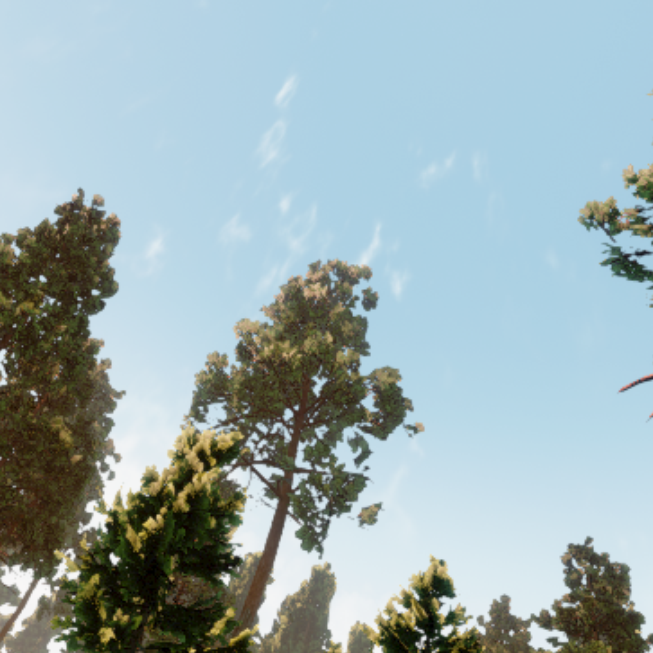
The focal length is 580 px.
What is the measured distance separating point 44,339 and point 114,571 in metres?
19.7

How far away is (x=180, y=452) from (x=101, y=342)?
3496cm

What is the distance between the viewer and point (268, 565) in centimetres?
4795

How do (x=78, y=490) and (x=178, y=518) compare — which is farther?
(x=78, y=490)

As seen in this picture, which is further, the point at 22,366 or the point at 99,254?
the point at 99,254

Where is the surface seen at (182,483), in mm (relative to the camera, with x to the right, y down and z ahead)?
(-4559, 4894, 17166)

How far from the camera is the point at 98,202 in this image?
131 feet

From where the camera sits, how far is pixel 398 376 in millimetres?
56276

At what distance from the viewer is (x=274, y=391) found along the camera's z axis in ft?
190

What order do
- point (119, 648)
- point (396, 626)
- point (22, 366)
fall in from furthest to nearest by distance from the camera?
point (22, 366), point (396, 626), point (119, 648)

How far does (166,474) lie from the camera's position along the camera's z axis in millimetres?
17393

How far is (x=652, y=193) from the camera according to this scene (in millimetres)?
16529

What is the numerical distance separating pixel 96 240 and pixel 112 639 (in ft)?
103

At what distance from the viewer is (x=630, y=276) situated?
16950 mm

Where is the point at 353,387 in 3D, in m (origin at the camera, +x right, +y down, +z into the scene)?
(1.95, 5.76, 53.47)

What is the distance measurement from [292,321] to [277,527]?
21.1 metres

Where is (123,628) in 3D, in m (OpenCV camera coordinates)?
(-5.11, 7.56, 13.42)

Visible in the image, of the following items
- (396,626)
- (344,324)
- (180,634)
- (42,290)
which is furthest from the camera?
(344,324)

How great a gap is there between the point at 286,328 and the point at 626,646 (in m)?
40.4

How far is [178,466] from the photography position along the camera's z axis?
17558 millimetres

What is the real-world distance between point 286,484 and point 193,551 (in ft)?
118

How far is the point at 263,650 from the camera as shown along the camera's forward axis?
76214 millimetres

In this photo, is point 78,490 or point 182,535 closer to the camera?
point 182,535
